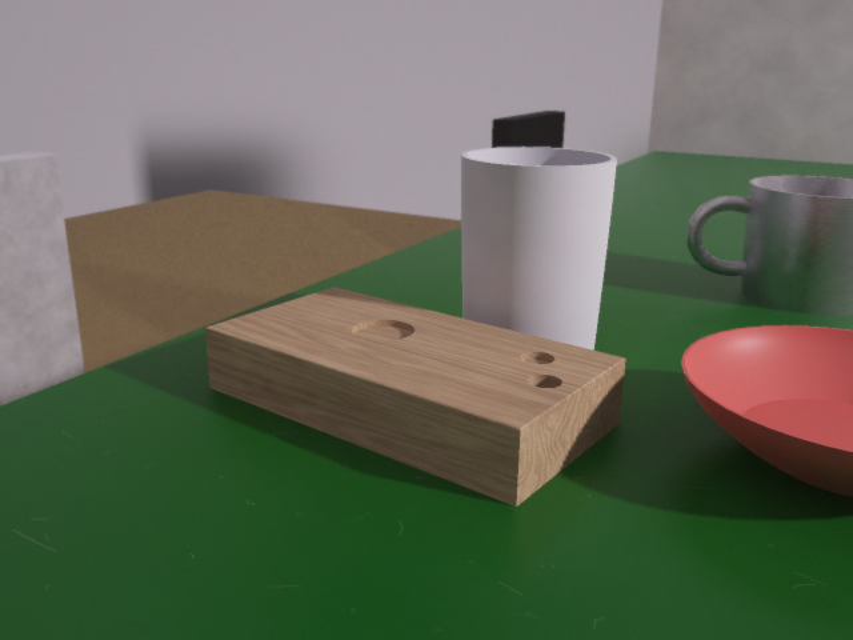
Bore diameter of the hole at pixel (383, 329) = 30mm
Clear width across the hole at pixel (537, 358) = 15mm
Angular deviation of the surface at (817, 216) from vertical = 2°
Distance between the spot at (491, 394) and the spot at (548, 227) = 101mm
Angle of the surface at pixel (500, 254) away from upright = 2°
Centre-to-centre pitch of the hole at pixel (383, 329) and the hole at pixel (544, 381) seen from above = 92mm
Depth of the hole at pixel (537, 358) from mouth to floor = 4mm
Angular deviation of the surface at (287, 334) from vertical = 90°
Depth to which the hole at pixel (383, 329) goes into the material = 3mm
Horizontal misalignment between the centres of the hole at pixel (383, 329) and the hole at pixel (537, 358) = 78mm
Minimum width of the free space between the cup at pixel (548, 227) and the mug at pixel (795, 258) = 139mm
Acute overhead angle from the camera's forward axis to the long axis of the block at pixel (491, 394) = 53°
